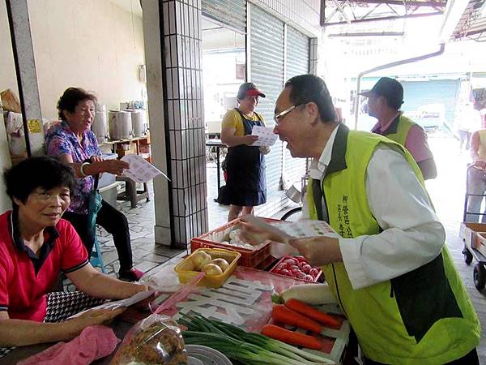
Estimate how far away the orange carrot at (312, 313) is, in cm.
130.0
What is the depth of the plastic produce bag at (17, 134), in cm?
237.1
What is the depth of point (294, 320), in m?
1.274
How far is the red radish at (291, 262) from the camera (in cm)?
204.3
